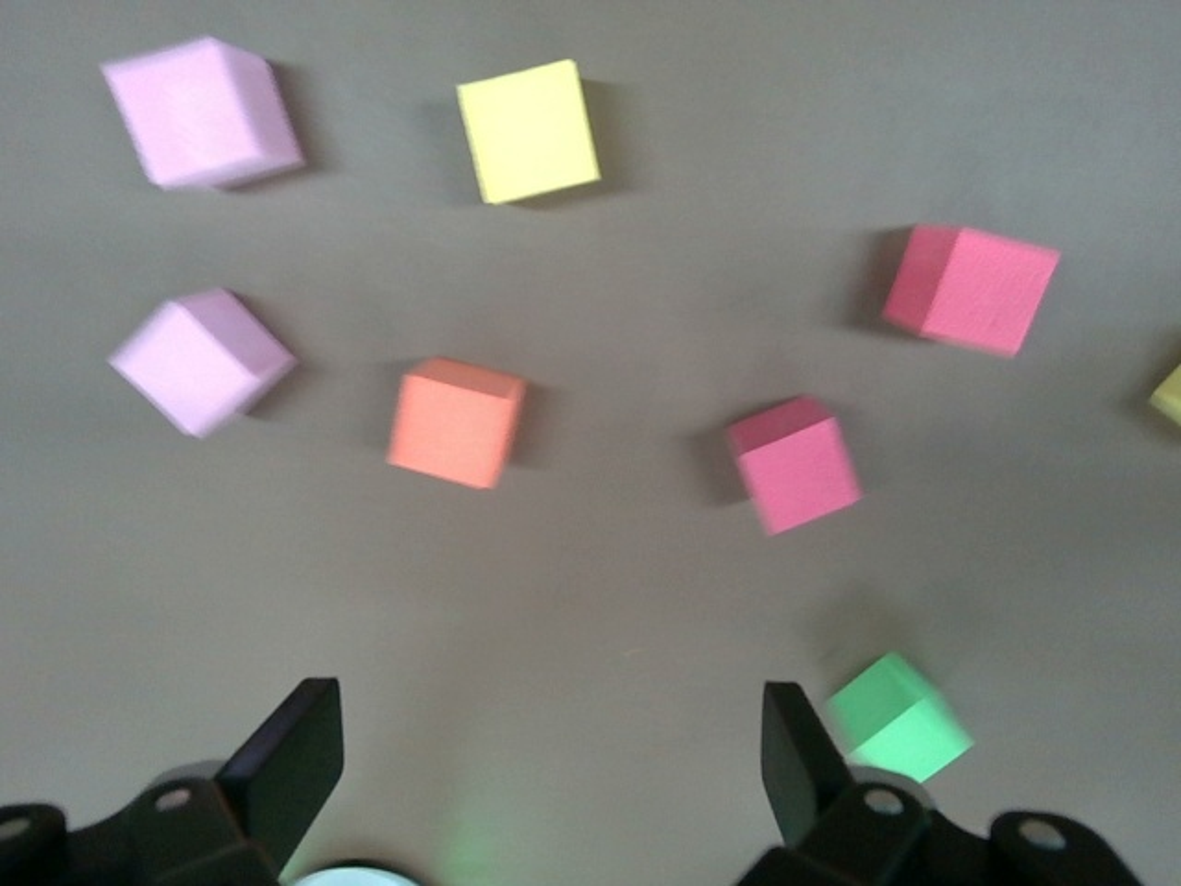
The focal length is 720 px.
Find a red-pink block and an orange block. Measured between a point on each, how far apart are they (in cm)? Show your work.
Red-pink block: at (788, 447), depth: about 44.4 cm
Orange block: at (456, 407), depth: about 43.2 cm
Offset in the image plane: about 20.5 cm
Depth offset = 44.4 - 43.2 = 1.2 cm
Straight-line distance = sqrt(offset in the image plane^2 + depth offset^2) = sqrt(20.5^2 + 1.2^2) = 20.5 cm
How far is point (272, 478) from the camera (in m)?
0.517
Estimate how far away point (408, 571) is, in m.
0.541
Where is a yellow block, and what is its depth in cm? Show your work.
Pixel: (526, 124)
Edge pixels: (472, 146), (586, 118)
Size in the image = sqrt((586 - 472)^2 + (146 - 118)^2) = 117 px
True size: about 6.3 cm
Depth = focal length * true size / size in the image = 720 * 6.3 / 117 = 38.8 cm
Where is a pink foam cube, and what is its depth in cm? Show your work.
Pixel: (198, 102)
Edge pixels: (131, 136), (278, 93)
Size in the image = sqrt((278 - 131)^2 + (136 - 93)^2) = 153 px
True size: about 8.4 cm
Depth = focal length * true size / size in the image = 720 * 8.4 / 153 = 39.5 cm
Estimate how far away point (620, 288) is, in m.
0.469
